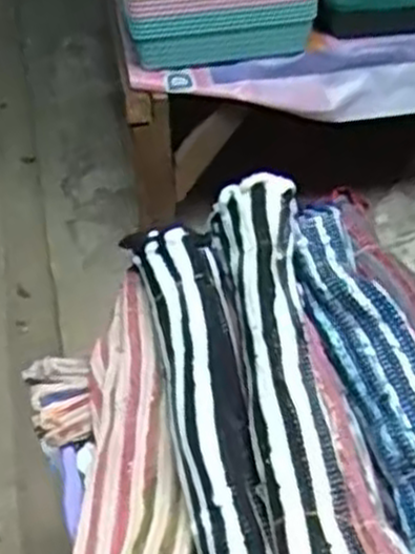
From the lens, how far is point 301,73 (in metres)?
1.564

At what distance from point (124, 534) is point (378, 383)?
0.253m

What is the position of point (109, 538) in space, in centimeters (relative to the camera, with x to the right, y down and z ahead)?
(-8.3, 22.1, 70.5)

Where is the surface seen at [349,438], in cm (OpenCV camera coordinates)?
(12.3, 14.0, 72.7)

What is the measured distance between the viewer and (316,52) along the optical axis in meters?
1.536

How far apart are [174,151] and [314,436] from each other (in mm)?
1027

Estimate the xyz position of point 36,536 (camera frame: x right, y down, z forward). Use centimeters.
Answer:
(-27.1, 41.0, 131.4)

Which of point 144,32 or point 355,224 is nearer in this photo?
point 355,224

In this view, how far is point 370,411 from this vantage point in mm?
726

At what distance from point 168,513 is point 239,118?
3.265 feet

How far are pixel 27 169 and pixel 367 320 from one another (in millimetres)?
1335

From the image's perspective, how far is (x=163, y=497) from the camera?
0.713 meters

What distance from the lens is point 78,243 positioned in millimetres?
1757

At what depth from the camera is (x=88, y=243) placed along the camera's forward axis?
1.747 meters

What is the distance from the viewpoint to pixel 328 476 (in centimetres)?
62.5

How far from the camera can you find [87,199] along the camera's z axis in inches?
74.12

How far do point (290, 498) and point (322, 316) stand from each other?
22.7 cm

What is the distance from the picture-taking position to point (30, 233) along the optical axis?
1.822m

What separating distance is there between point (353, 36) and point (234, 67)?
225 millimetres

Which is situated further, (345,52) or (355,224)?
(345,52)
